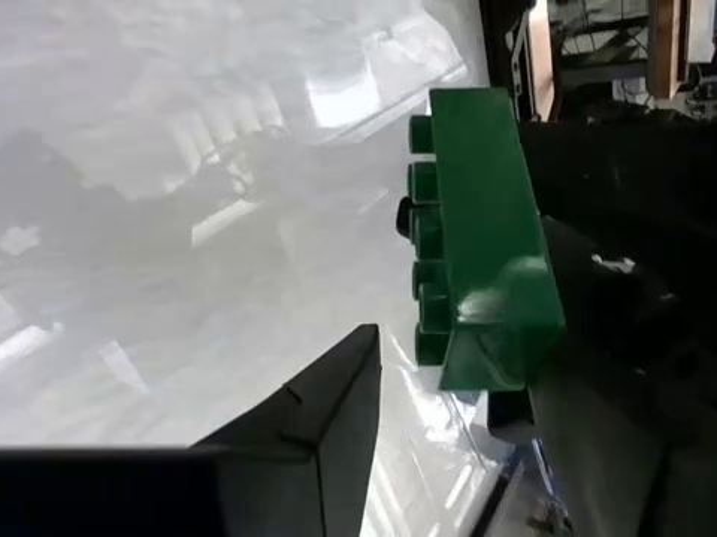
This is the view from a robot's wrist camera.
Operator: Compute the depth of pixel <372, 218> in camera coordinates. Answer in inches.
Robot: 13.9 in
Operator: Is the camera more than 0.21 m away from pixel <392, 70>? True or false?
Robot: true
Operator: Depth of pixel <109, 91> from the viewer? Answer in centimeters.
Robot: 21.0 cm
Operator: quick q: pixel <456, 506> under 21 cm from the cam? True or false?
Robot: false
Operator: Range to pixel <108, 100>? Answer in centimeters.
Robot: 21.0 cm
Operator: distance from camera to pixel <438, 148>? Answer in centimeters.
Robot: 10.1 cm
